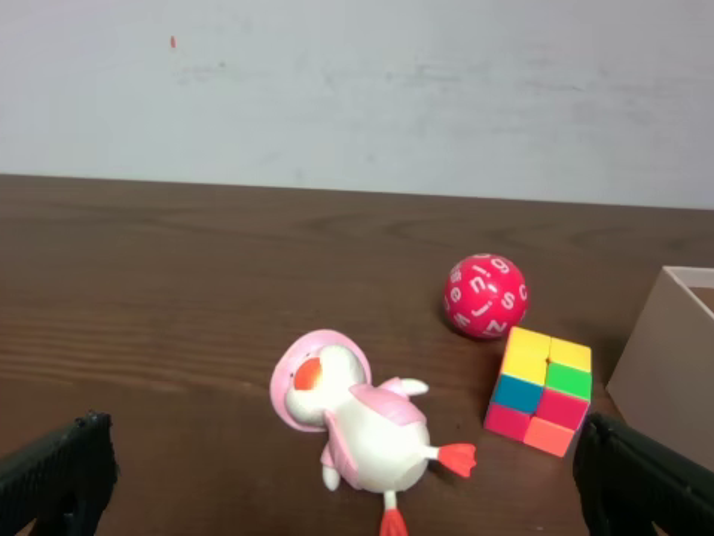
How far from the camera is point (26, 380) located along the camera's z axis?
31.3cm

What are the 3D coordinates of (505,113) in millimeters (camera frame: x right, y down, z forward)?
(169, -176, 559)

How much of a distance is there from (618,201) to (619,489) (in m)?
0.62

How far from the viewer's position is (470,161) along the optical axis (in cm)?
59.0

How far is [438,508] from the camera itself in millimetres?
260

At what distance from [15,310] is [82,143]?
0.28 metres

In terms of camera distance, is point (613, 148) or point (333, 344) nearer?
point (333, 344)

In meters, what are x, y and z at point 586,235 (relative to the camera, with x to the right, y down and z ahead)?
(0.257, -0.036, 0.548)

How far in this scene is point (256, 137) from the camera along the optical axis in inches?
22.41

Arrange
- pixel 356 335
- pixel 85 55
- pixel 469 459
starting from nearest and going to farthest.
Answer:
1. pixel 469 459
2. pixel 356 335
3. pixel 85 55

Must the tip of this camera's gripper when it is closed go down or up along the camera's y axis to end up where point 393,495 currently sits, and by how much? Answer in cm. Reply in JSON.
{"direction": "down", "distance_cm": 8.1}

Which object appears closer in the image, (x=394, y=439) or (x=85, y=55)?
(x=394, y=439)

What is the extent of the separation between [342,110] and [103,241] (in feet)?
0.97

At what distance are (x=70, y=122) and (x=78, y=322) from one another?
12.14 inches

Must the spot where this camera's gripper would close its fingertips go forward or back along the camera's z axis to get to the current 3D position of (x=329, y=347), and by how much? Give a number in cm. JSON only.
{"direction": "forward", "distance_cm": 18.8}

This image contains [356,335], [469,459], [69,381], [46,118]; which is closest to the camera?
[469,459]

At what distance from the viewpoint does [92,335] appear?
356mm

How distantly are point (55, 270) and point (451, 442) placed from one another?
1.212ft

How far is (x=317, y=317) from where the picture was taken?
15.43 inches

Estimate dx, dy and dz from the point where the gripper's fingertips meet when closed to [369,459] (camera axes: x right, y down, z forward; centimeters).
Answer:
(1.1, 6.1, 14.6)

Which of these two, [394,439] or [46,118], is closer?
[394,439]

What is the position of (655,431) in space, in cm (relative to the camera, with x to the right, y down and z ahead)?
(18.3, 10.0, 30.0)

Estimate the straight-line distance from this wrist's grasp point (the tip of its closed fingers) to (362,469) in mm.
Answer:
161

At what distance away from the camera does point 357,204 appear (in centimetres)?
58.0

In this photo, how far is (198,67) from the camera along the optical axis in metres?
0.52

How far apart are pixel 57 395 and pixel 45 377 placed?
21 mm

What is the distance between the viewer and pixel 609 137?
0.58m
